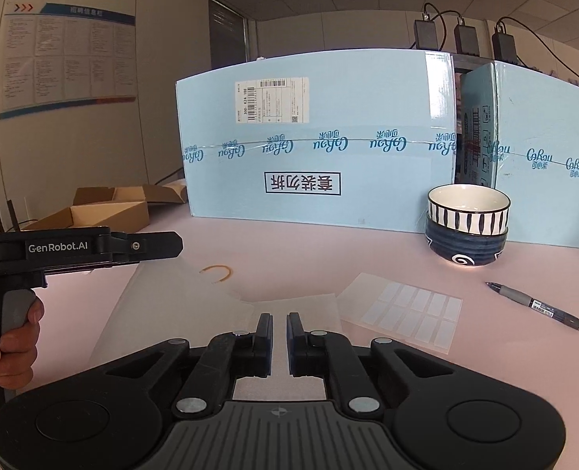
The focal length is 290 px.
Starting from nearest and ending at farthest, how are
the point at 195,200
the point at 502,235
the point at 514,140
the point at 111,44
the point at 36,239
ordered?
the point at 36,239 → the point at 502,235 → the point at 514,140 → the point at 195,200 → the point at 111,44

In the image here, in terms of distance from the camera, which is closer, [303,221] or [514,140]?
[514,140]

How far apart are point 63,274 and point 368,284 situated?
0.432 metres

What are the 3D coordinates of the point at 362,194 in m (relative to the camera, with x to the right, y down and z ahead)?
(0.113, -0.064, 0.446)

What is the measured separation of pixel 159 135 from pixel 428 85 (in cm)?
240.9

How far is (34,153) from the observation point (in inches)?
46.05

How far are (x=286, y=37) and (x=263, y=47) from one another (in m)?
0.385

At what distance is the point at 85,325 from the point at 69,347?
37mm

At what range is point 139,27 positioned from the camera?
5.685ft

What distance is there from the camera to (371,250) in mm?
383

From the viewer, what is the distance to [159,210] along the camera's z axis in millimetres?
653

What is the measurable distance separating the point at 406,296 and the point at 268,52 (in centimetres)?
454.3

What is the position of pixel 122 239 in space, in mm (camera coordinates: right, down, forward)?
(-101, 2, 158)

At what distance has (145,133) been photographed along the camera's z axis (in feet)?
6.857

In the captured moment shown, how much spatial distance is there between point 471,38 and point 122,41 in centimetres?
231.8

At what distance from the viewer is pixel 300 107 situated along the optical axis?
42.9 cm

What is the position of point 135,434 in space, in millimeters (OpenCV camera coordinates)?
(-29, 38, 41)

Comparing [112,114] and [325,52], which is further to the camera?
[112,114]

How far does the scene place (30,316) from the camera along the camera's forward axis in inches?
5.27

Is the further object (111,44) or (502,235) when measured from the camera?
(111,44)

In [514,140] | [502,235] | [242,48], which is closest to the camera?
[502,235]

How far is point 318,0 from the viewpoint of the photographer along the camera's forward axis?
294.1 centimetres

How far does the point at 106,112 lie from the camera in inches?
65.28
